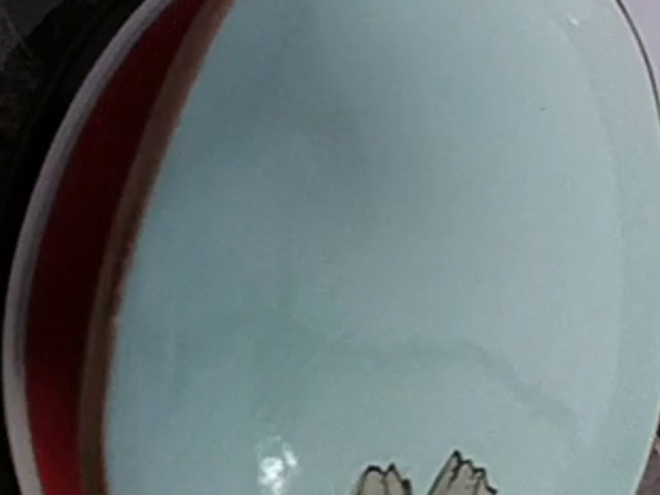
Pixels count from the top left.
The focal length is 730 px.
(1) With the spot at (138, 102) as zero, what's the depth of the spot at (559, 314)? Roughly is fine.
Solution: About 8 cm.
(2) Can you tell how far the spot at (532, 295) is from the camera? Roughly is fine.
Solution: About 17 cm.
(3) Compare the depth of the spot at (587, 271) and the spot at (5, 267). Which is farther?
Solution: The spot at (587, 271).
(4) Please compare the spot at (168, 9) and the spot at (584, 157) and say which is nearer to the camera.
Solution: The spot at (168, 9).
